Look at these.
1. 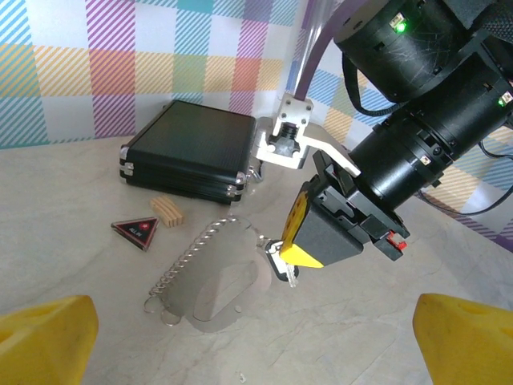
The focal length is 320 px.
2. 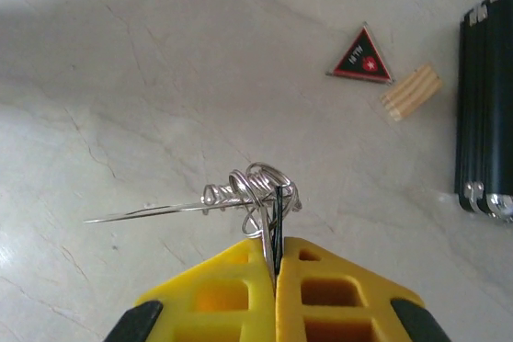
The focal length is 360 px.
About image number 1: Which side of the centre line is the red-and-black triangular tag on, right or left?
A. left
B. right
A.
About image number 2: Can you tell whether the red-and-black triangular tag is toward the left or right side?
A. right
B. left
A.
